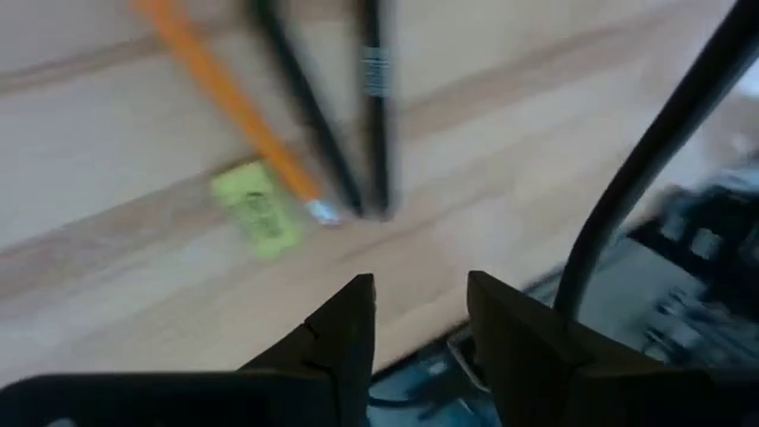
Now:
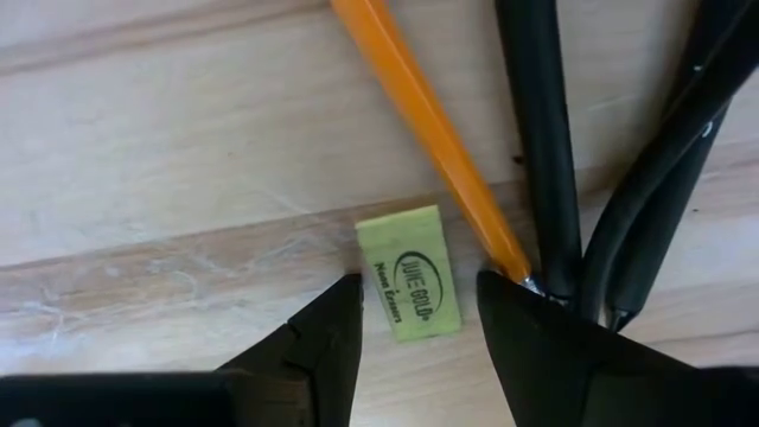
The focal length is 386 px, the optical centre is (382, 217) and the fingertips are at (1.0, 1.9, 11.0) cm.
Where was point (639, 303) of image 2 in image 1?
[398, 201]
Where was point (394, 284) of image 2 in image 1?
[246, 217]
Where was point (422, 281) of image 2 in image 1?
[263, 212]
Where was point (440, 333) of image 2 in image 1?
[287, 246]
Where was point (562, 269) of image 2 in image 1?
[344, 186]
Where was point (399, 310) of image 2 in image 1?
[255, 235]
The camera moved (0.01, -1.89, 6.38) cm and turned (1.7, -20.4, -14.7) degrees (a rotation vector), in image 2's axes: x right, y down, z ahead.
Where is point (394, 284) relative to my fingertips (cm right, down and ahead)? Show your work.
Match in image 1: (246, 217)
Lens distortion: small
Without the rotation = (246, 217) rotated by (-1.7, 20.4, 14.7) degrees = (390, 213)
Parallax in y = 213 - 284 = -71 px
Pixels from centre = 213 - 217 = -4 px
Depth = (focal length * move down - pixels from centre * move ahead) / parallax = (386 * (-1.89) - (-4) * 6.38) / (-71) = (-729.54 - (-25.52)) / (-71) = -704.02 / (-71) = 9.9 cm
Right of the camera = (x - centre x) * depth / focal length = (394 - 382) * 9.9 / 386 = 0.3 cm
Down from the camera = (y - centre y) * depth / focal length = (284 - 217) * 9.9 / 386 = 1.7 cm
From the fingertips = (right, down, depth) - fingertips = (0.3, 1.7, 9.9) - (1.0, 1.9, 11.0) = (-0.7, -0.2, -1.1) cm
Is that point where the fingertips would close? yes
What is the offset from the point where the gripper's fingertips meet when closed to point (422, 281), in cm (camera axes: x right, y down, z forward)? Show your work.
Match in image 1: (263, 212)
Lens distortion: small
Without the rotation = (263, 212) rotated by (-1.7, 20.4, 14.7) degrees = (406, 212)
Parallax in y = 212 - 281 = -69 px
Pixels from centre = 212 - 217 = -5 px
Depth = (focal length * move down - pixels from centre * move ahead) / parallax = (386 * (-1.89) - (-5) * 6.38) / (-69) = (-729.54 - (-31.9)) / (-69) = -697.64 / (-69) = 10.1 cm
Right of the camera = (x - centre x) * depth / focal length = (422 - 382) * 10.1 / 386 = 1.0 cm
Down from the camera = (y - centre y) * depth / focal length = (281 - 217) * 10.1 / 386 = 1.7 cm
From the fingertips = (right, down, depth) - fingertips = (1.0, 1.7, 10.1) - (1.0, 1.9, 11.0) = (0.0, -0.2, -0.9) cm
Is that point where the fingertips would close? yes
